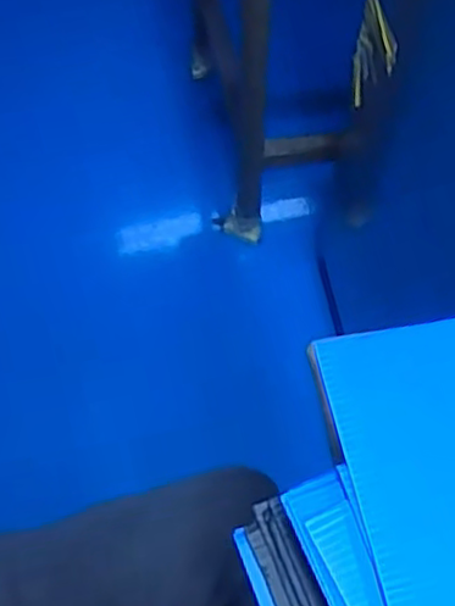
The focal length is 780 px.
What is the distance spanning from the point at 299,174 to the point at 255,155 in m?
0.23

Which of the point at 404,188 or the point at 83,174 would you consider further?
the point at 83,174

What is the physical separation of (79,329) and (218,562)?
4.657 ft

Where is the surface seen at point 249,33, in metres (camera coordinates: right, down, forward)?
(0.042, -0.518, 1.481)

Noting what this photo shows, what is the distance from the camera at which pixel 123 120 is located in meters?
1.89

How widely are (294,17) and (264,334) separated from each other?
2.402 feet

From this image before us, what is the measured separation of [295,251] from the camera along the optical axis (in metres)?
1.73

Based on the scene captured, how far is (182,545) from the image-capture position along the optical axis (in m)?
0.67

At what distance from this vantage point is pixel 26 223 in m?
2.03

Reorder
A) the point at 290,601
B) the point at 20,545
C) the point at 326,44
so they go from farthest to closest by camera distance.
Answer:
the point at 326,44
the point at 20,545
the point at 290,601

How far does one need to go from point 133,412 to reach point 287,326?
458 millimetres

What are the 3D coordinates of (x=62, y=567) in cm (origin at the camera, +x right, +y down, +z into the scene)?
(-13.2, 21.3, 64.6)

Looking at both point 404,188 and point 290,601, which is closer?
point 290,601

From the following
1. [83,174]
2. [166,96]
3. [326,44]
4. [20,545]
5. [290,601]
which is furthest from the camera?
[83,174]

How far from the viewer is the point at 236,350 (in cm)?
191.6

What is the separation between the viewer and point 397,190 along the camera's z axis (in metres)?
1.39

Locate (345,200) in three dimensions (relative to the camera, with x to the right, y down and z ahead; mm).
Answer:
(224, -194, 1458)

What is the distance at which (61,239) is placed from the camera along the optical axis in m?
2.02

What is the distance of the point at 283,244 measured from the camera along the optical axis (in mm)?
1746

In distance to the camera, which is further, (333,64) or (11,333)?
(11,333)

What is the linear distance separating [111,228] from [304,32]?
700 mm

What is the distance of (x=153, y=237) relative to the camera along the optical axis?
1.93 m

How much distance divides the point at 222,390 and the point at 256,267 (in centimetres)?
33.3
